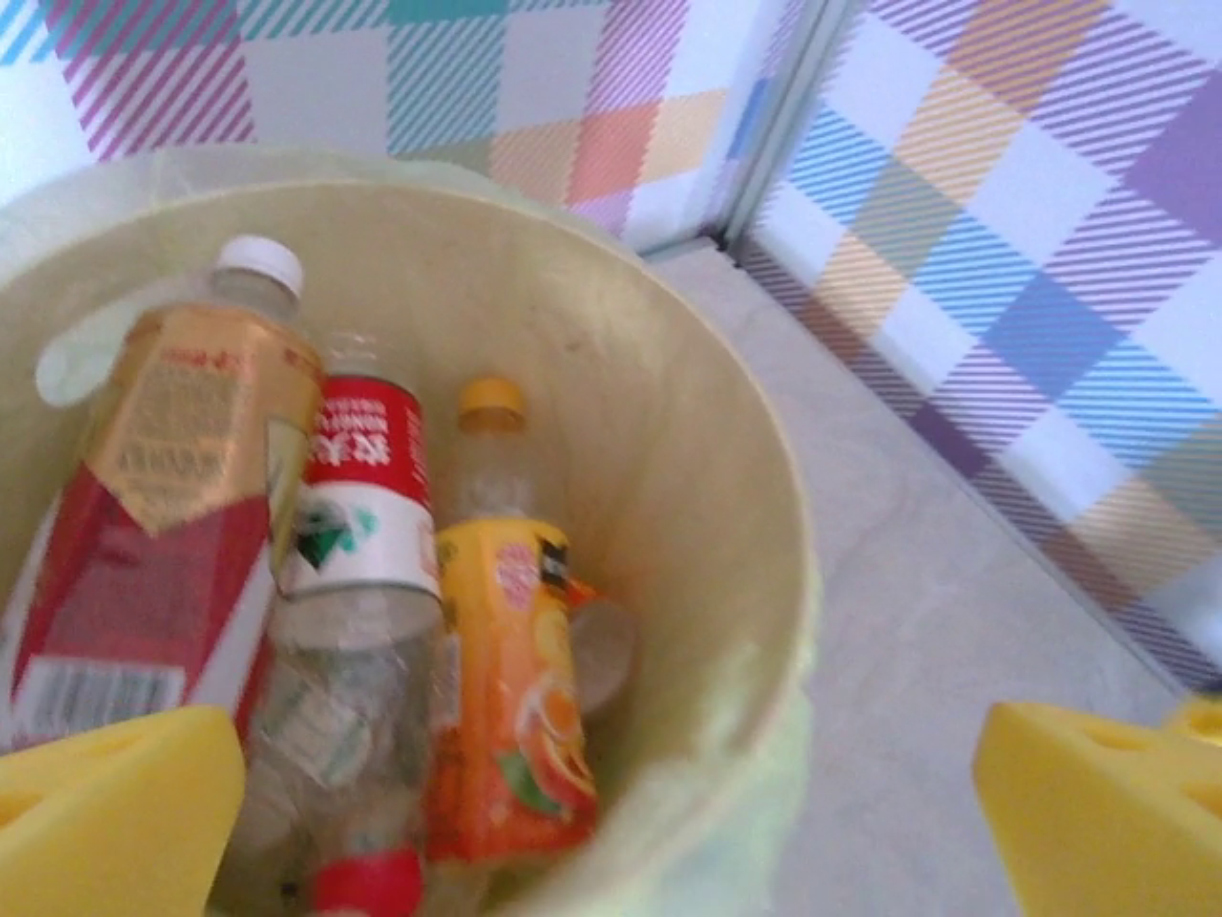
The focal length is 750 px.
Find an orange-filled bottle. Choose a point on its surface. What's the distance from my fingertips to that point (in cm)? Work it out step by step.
Where the fingertips would meet: pixel (606, 744), depth ~ 9.3 cm
Orange-filled bottle: pixel (510, 793), depth ~ 25.3 cm
Forward = object depth - fingertip depth = 25.3 - 9.3 = 16.0 cm
Right of the fingertips ~ -3.1 cm
Down from the fingertips ~ 7.8 cm
Straight-line distance = sqrt(forward**2 + right**2 + down**2) = sqrt(16.0**2 + (-3.1)**2 + 7.8**2) = 18.1 cm
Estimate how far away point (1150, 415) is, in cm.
61.9
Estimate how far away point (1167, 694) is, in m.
0.607
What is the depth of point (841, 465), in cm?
67.5
